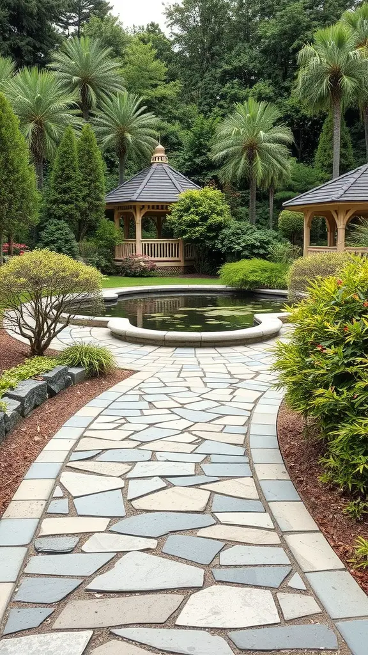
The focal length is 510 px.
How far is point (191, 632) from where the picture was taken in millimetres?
2094

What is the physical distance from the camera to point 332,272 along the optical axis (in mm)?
10055

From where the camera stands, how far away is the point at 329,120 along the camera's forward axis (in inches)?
1064

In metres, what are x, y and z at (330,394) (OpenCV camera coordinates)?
(0.88, 0.40, 3.09)

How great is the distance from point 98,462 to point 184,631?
1.86 metres

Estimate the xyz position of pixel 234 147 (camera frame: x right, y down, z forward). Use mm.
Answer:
(2132, -7645, 21859)

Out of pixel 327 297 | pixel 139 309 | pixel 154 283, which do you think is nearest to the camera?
pixel 327 297

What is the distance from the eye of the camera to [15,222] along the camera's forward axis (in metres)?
16.5

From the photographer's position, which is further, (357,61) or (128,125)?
(128,125)

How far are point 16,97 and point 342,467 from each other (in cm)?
2128

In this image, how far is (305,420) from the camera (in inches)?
166

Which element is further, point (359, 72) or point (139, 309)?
point (359, 72)

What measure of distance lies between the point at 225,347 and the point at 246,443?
13.1 feet

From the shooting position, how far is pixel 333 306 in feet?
11.9

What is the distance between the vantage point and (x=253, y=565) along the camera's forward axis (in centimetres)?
256

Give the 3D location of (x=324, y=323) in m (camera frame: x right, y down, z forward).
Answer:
(0.96, -0.02, 3.50)

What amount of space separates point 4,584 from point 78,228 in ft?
66.1

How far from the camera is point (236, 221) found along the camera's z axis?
72.1 feet

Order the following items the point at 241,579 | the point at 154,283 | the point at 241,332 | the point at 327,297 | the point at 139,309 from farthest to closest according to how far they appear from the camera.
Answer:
the point at 154,283 → the point at 139,309 → the point at 241,332 → the point at 327,297 → the point at 241,579

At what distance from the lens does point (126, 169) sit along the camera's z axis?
30.9 meters

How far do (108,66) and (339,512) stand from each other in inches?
1099

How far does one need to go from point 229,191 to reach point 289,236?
3.63 m

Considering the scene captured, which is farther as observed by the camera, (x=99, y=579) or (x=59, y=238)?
(x=59, y=238)
